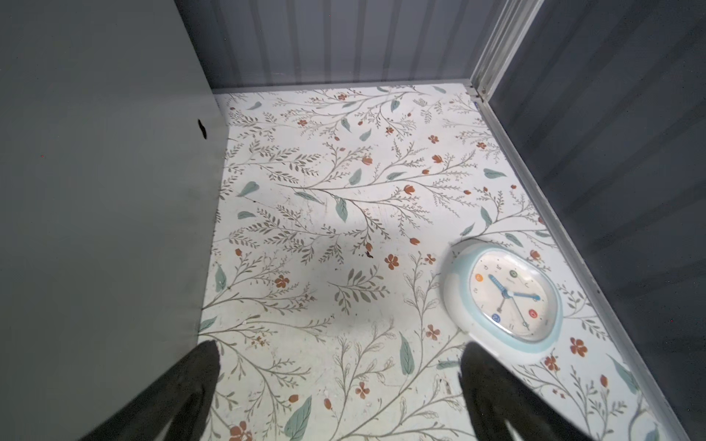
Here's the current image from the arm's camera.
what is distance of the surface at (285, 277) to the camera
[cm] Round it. 28 cm
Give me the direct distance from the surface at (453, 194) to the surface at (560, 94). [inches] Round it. 9 in
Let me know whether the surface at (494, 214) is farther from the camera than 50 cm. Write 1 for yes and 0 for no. 0
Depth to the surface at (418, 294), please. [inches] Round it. 11 in
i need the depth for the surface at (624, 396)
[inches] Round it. 9 in
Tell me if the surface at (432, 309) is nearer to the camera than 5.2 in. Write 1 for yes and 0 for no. 0
